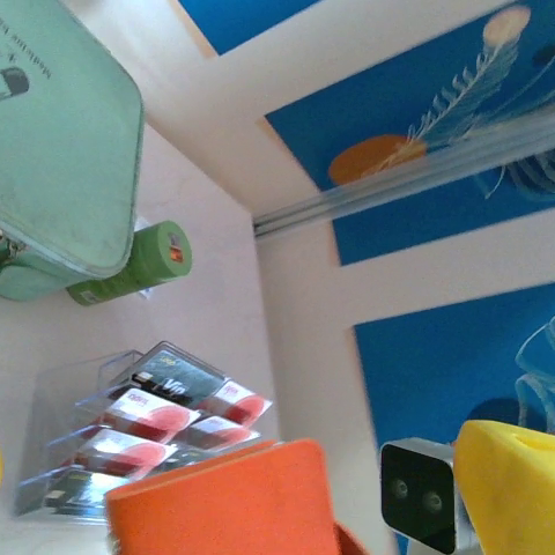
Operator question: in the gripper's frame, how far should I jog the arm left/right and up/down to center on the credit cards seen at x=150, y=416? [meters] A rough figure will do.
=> 0.05 meters to the left, 0.17 meters down
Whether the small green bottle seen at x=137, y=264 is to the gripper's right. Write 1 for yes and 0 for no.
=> 0
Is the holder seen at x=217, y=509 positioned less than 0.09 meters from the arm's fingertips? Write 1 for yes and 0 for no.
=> 1
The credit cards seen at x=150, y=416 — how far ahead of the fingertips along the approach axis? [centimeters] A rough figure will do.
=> approx. 19 centimeters
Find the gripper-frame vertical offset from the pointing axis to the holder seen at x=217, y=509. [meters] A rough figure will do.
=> 0.05 meters down
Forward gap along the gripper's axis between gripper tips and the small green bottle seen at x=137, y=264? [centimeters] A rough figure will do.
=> approx. 27 centimeters
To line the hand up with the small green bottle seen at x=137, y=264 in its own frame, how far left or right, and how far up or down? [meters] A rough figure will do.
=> 0.07 meters to the left, 0.08 meters down
